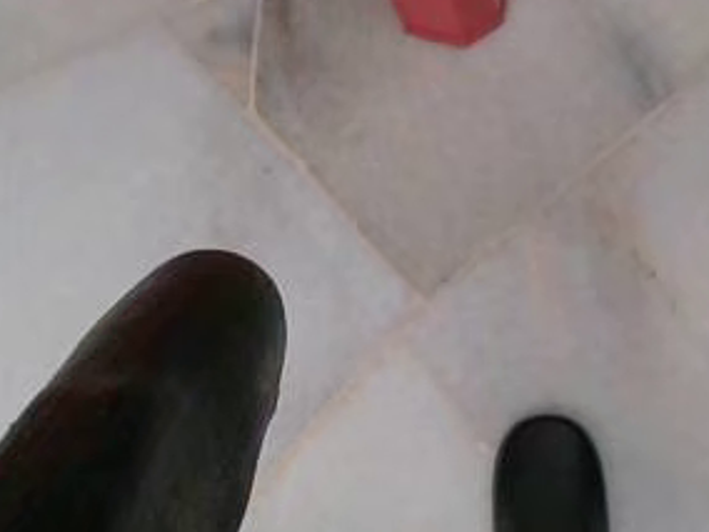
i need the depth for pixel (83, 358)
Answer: 0.087 metres.
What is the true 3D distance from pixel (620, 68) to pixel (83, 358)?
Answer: 0.606 metres.
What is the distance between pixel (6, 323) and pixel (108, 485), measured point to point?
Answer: 0.655 metres.
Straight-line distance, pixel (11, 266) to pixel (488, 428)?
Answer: 0.327 metres.
